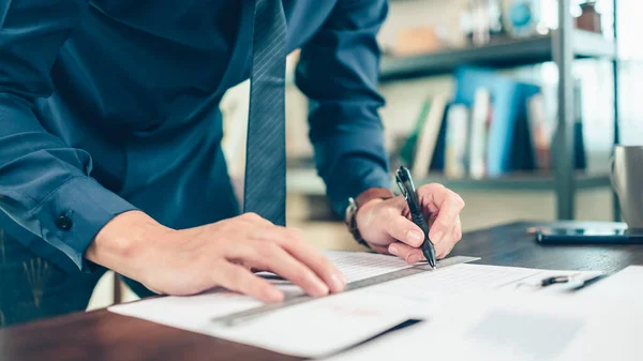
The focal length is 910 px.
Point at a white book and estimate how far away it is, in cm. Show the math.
Position in the image: (429, 138)
Opposite edges: (417, 179), (440, 95)
Size in the image = sqrt((440 - 417)^2 + (179 - 95)^2) = 87 px
True size ≈ 20.1 cm
Distance from the camera = focal length * true size / size in the image = 910 * 20.1 / 87 = 210.2 cm
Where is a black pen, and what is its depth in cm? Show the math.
Position in the image: (416, 211)
Opposite edges: (401, 166), (434, 267)
Size in the image = sqrt((434 - 401)^2 + (267 - 166)^2) = 106 px
True size ≈ 13.3 cm
Distance from the camera = focal length * true size / size in the image = 910 * 13.3 / 106 = 114.2 cm
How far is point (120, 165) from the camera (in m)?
1.302
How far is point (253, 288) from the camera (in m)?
0.943
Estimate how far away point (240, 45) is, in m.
1.266
